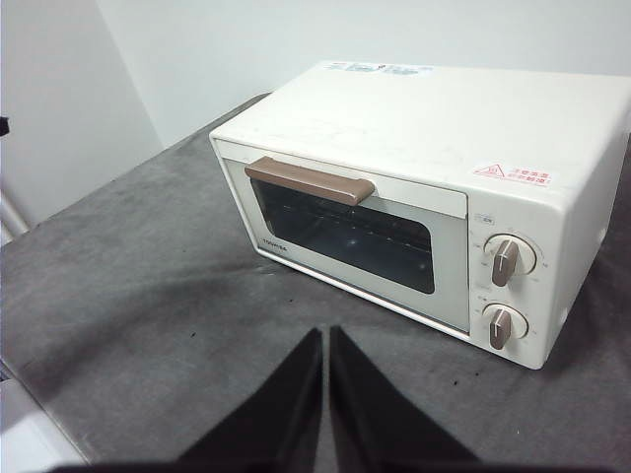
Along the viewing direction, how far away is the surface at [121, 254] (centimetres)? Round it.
69 centimetres.
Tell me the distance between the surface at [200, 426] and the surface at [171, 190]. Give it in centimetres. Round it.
50 centimetres.
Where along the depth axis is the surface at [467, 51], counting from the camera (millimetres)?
738 millimetres.
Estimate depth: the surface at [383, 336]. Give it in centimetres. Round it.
48 centimetres.
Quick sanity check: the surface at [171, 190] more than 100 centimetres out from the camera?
No.
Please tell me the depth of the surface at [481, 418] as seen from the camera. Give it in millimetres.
392 millimetres.
